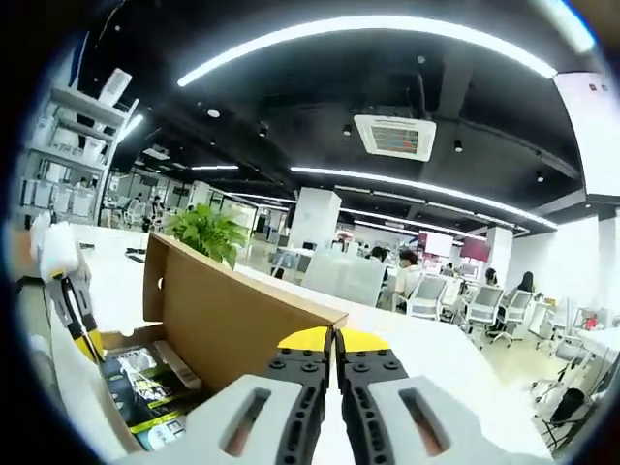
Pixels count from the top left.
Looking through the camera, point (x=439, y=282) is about 7.0 ft away.
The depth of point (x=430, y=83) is 4.7 ft.
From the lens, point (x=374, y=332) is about 2.2 ft away.
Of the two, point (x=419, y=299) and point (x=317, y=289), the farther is point (x=419, y=299).
